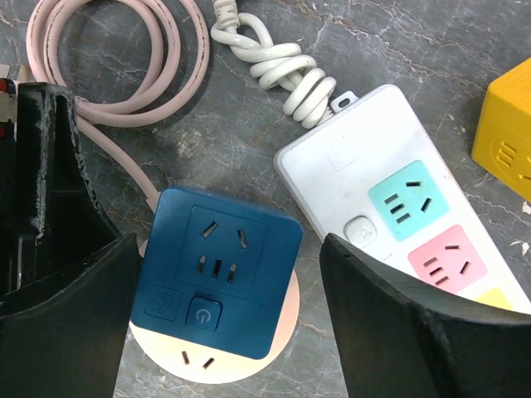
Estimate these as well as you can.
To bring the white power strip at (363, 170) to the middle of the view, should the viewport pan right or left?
Right.
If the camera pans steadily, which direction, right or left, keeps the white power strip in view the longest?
Right.
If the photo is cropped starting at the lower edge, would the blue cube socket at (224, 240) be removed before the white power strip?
Yes.
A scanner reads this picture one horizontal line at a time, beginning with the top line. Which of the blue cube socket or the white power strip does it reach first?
The white power strip.
